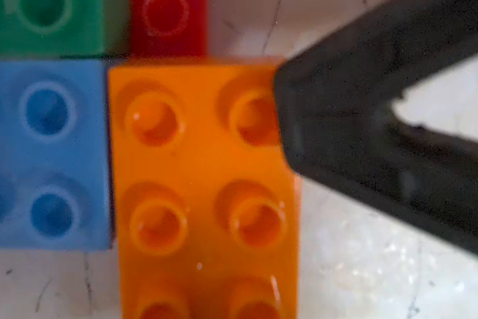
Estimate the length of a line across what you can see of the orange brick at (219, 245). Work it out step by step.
True size ≈ 3.0 cm
Edge pixels: (119, 251), (298, 241)
Size in the image = sqrt((298 - 119)^2 + (251 - 241)^2) = 179 px
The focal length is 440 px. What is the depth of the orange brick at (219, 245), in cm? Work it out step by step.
Distance = focal length * true size / size in the image = 440 * 3.0 / 179 = 7.4 cm
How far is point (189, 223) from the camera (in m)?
0.074
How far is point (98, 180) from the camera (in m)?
0.073
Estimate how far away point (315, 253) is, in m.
0.115
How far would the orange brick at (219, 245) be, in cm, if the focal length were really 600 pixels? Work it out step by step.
Distance = focal length * true size / size in the image = 600 * 3.0 / 179 = 10.1 cm
